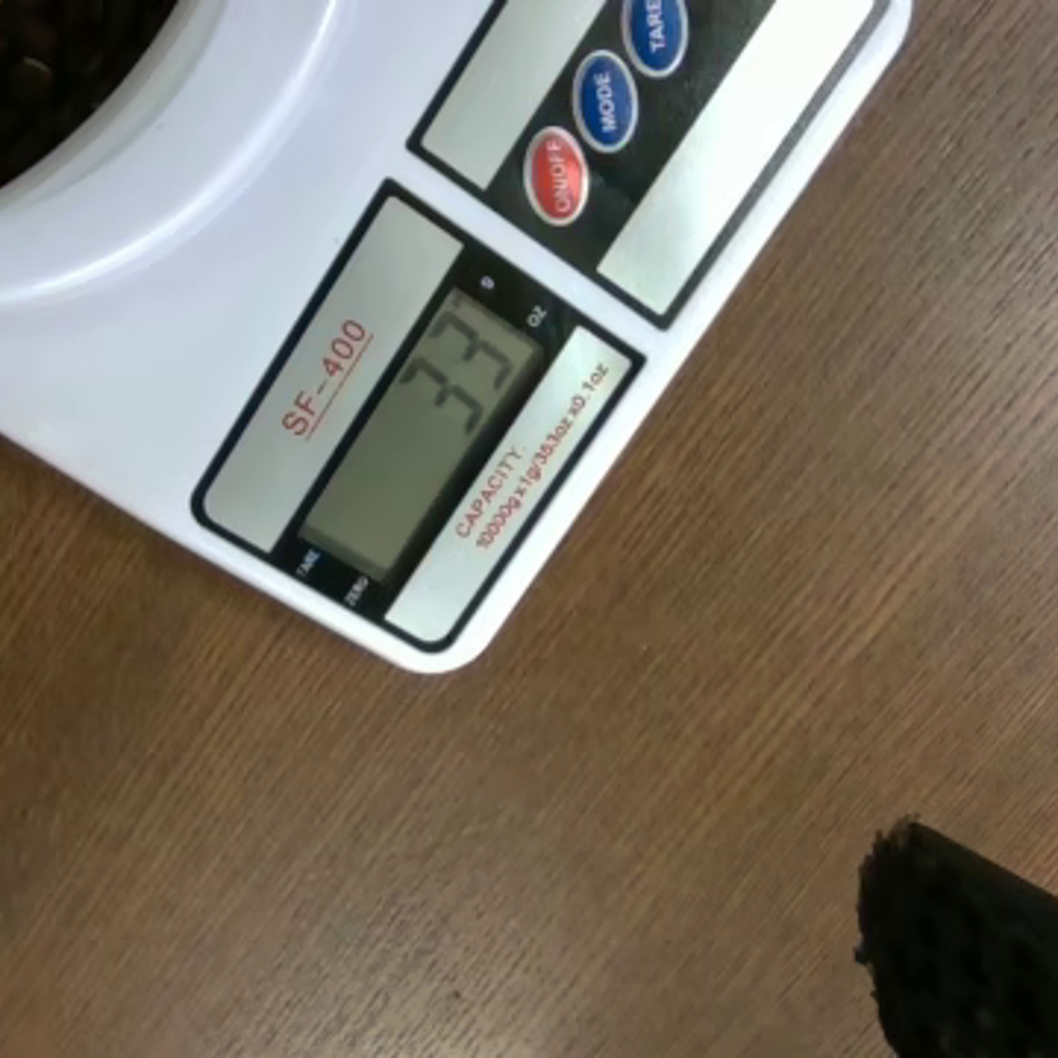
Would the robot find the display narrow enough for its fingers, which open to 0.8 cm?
no
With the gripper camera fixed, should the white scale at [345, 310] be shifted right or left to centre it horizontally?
right
